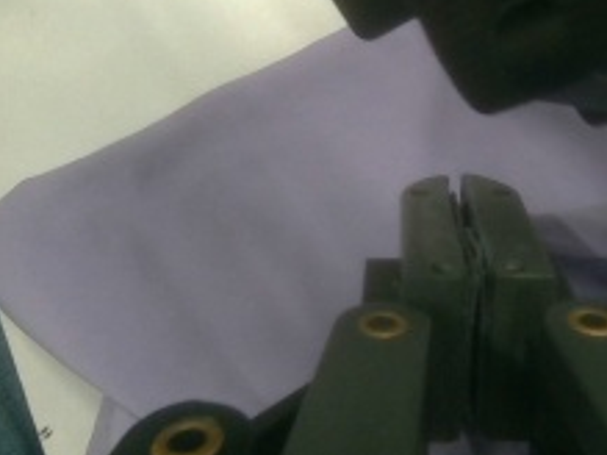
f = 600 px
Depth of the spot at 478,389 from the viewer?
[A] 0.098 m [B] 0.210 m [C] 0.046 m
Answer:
[A] 0.098 m
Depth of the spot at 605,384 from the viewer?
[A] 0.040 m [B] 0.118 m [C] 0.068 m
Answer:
[C] 0.068 m
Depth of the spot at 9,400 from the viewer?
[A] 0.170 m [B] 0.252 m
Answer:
[B] 0.252 m
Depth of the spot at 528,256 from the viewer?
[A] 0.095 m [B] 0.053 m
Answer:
[A] 0.095 m
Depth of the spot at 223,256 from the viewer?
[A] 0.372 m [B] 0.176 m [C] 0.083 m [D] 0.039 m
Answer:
[B] 0.176 m
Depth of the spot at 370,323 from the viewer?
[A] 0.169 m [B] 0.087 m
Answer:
[B] 0.087 m
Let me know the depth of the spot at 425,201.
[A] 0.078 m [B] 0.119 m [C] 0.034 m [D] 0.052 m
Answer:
[B] 0.119 m
